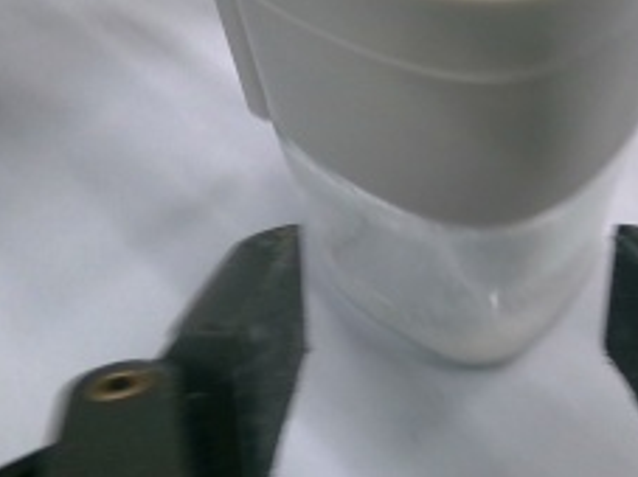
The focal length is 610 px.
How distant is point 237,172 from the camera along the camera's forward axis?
220 millimetres

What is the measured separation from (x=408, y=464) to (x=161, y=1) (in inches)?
9.29

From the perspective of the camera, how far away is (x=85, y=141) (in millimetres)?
245

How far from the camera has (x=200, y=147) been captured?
231 mm

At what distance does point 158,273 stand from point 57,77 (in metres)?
0.120

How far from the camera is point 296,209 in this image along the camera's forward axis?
0.205 m

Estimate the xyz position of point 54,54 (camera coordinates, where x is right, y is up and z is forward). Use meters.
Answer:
(-0.111, 0.079, 0.281)

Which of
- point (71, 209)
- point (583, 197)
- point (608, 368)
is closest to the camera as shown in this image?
point (608, 368)

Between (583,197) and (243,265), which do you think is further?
(583,197)

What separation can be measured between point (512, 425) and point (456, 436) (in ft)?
0.048

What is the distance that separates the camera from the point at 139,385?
0.222 ft

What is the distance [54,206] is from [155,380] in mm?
178

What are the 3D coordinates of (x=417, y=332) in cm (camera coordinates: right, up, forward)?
(2.8, -2.7, 17.0)

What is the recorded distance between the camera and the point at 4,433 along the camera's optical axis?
7.09 inches

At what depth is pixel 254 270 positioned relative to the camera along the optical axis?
88 mm

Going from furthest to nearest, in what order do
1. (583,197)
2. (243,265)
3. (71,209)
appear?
(71,209)
(583,197)
(243,265)

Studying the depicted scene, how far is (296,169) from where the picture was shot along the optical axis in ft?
0.693

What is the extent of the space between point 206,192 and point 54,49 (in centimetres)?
12.0

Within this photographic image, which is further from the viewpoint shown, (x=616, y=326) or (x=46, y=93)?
(x=46, y=93)

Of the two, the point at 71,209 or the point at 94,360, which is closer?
the point at 94,360

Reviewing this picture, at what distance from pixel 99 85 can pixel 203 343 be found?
0.717 ft

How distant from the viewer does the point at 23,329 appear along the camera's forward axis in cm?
20.0

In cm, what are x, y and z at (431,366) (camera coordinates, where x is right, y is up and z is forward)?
(3.1, -3.5, 16.3)
